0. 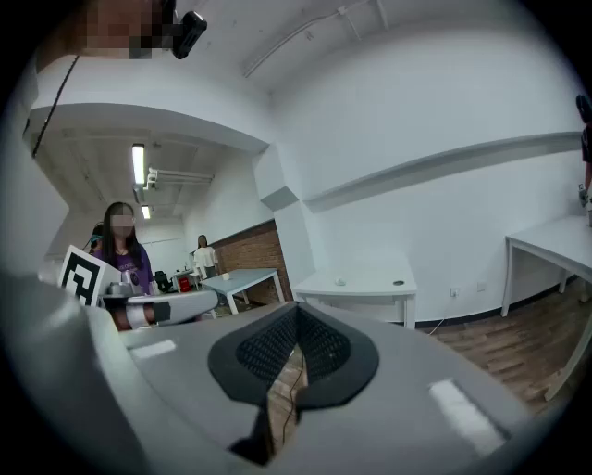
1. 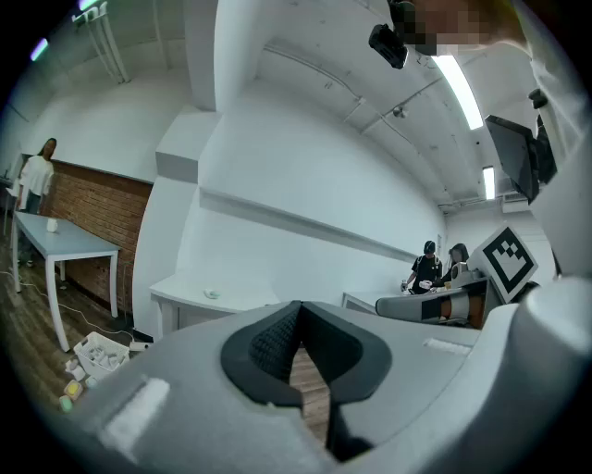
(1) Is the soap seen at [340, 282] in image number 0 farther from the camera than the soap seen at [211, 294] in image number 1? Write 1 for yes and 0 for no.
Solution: 1
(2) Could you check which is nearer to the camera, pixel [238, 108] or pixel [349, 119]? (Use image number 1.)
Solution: Pixel [238, 108].
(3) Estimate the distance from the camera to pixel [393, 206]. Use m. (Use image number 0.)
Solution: Approx. 1.03 metres.
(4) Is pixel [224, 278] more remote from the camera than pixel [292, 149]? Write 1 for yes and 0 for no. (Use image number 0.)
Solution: 1
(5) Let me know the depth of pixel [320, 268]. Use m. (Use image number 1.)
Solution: Approx. 1.53 metres.
